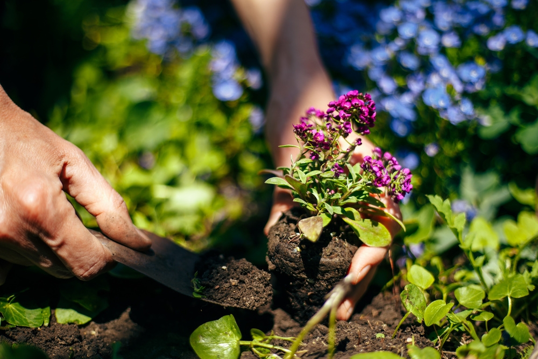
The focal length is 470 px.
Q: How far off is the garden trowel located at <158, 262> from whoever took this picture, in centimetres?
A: roughly 37.5 centimetres
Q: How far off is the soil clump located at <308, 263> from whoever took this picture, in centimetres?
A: roughly 35.0 centimetres
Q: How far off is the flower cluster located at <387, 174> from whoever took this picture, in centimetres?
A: roughly 34.1 centimetres
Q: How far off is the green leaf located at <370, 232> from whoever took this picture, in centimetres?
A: roughly 33.9 centimetres
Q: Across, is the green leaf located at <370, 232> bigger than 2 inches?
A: no
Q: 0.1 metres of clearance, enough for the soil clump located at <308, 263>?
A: yes
